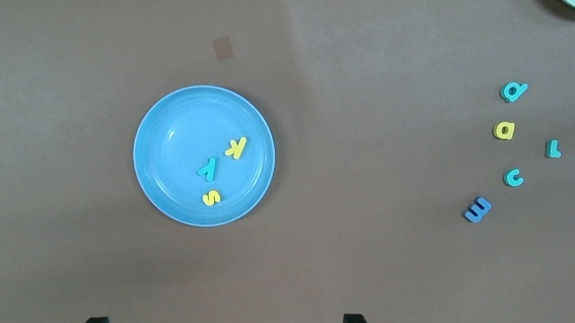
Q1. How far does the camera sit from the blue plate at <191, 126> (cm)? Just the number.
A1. 56.2

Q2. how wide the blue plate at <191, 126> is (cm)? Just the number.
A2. 19.7

